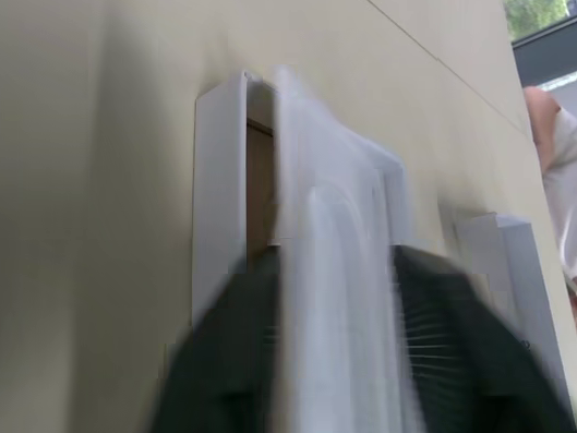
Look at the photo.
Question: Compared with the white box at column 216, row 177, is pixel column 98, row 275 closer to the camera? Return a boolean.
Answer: true

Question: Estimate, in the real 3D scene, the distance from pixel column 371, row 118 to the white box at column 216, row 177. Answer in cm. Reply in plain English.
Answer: Close to 11.5 cm.

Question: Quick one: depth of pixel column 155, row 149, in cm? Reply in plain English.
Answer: I'd estimate 11.5 cm.

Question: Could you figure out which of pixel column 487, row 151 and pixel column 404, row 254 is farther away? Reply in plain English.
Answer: I'd go with pixel column 487, row 151.

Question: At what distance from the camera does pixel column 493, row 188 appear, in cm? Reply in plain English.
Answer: The depth is 35.3 cm.

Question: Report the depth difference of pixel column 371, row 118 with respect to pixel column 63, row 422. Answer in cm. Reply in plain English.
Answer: Close to 12.3 cm.

